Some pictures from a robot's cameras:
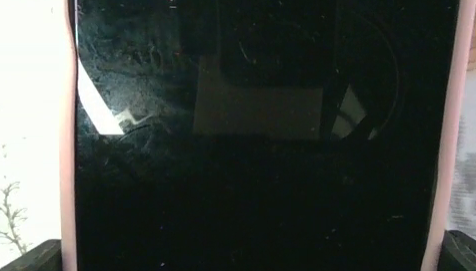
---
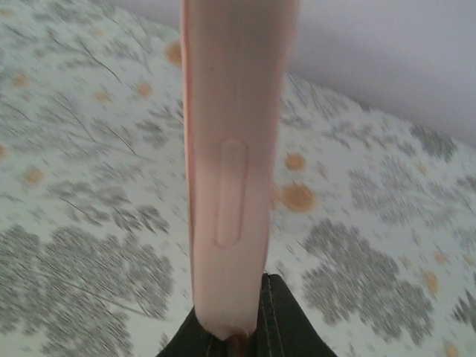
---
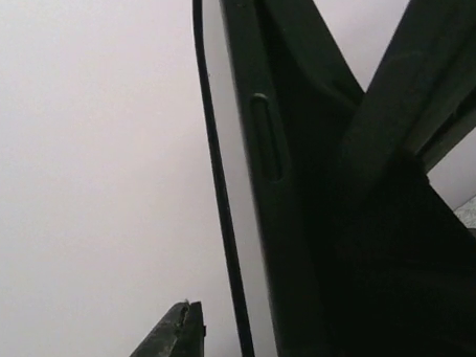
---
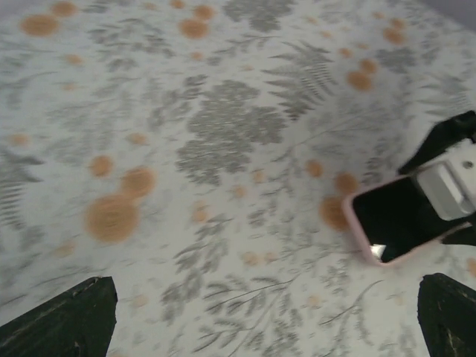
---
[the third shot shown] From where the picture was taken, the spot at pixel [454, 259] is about 0.076 metres away.
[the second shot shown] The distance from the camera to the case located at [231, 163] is 0.044 metres.
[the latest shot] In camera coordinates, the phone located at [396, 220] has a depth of 0.314 metres.
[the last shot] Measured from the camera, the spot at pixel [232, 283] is 0.284 metres away.
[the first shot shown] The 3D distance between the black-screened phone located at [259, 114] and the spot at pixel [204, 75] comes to 0.014 metres.
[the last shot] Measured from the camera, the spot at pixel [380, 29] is 0.515 metres away.
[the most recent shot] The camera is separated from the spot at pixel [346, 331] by 0.279 metres.
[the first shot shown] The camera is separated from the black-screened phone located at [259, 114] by 0.089 metres.
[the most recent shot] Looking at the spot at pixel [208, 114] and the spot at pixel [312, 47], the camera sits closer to the spot at pixel [208, 114].
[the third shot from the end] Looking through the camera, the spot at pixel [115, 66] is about 0.333 metres away.
